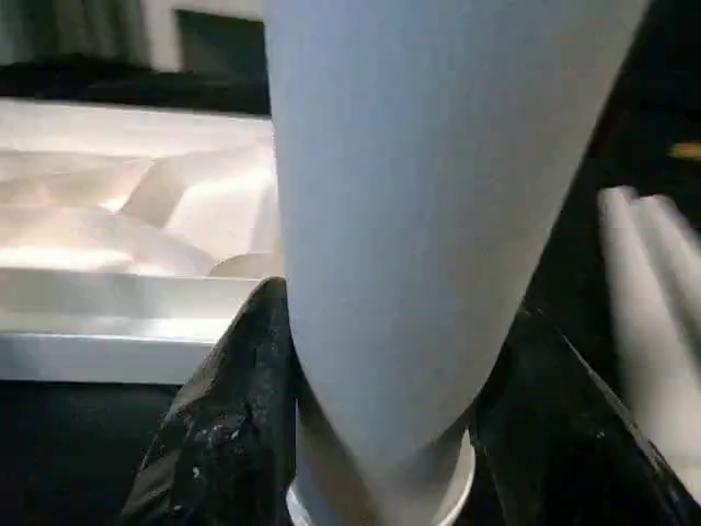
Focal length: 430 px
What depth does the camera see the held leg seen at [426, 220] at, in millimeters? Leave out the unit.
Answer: 48
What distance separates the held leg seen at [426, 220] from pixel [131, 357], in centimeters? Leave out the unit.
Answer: 21.3
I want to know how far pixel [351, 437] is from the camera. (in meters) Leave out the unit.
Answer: 0.076
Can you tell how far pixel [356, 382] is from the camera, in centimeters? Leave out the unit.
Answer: 6.7
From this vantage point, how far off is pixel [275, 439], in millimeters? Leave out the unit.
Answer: 60
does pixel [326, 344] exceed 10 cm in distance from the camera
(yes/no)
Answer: No
